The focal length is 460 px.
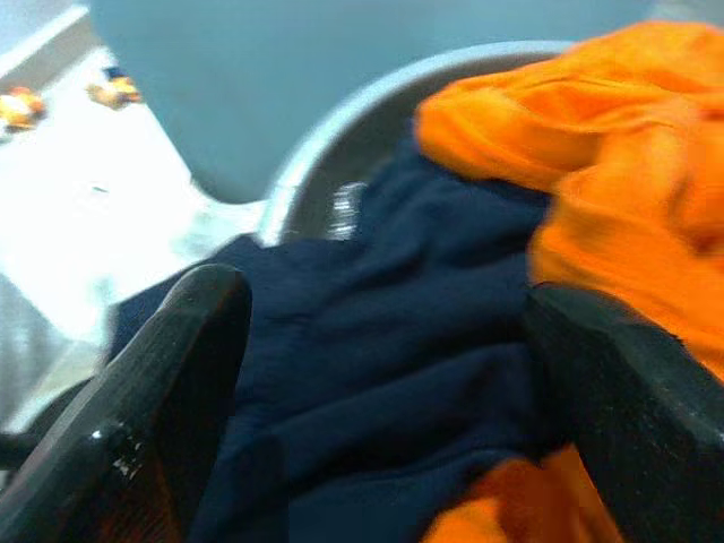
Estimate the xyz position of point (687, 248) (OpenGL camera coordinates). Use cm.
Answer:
(7.6, 0.5, -10.7)

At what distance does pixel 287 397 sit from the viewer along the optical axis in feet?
0.396

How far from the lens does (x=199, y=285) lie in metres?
0.086

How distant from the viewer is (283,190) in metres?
0.196

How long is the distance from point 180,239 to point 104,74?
462 mm

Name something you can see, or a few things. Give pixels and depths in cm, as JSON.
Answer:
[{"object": "dark navy garment", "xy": [385, 372], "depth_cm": 12.4}]

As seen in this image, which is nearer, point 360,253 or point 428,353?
point 428,353

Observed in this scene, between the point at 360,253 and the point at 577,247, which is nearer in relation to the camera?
the point at 577,247

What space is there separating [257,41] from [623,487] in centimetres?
27.8

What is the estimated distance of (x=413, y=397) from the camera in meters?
0.117

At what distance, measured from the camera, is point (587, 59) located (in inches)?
7.08

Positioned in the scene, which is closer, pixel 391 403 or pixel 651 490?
pixel 651 490

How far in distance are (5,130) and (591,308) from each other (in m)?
1.219

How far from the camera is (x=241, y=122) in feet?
1.016

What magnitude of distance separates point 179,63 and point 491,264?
22.5 centimetres

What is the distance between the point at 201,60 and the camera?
267 mm

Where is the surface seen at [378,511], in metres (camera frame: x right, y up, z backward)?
(0.003, -0.056, -0.105)

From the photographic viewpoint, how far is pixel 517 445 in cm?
11.0
